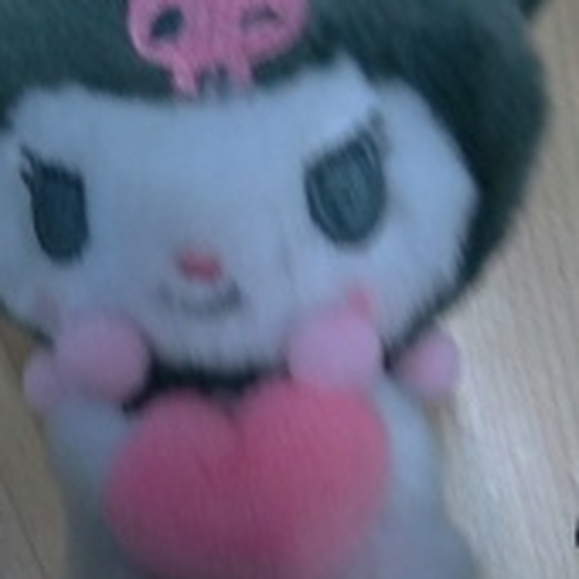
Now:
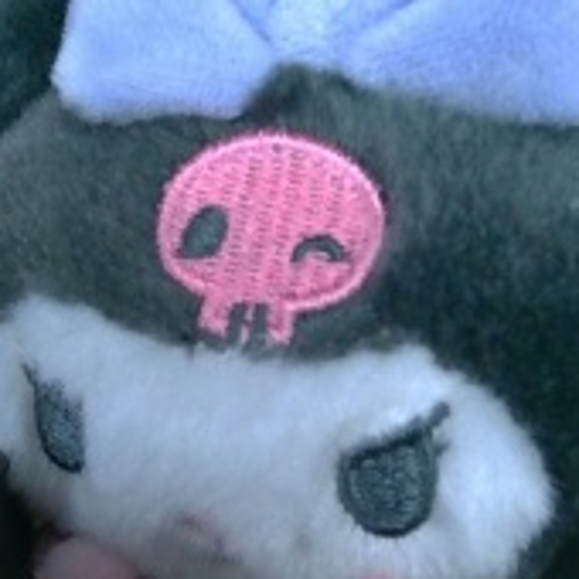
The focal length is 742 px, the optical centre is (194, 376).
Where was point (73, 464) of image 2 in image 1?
on the gripper
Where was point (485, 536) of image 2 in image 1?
moved
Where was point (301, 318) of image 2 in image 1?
moved
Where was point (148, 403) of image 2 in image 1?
moved
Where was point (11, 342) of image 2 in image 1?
moved
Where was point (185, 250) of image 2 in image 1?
moved
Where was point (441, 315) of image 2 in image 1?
moved
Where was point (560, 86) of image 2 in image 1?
out of view
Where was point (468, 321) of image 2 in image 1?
moved
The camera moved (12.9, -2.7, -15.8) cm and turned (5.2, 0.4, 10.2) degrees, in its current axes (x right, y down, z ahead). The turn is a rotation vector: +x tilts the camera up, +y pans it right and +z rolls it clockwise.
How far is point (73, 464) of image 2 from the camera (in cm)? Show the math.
Match in image 1: it moves with the camera, so can't triangulate
Depth by eye ≈ 7.0 cm
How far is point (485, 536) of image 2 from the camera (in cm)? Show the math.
Match in image 1: it moved, so can't triangulate
Depth by eye ≈ 6.6 cm
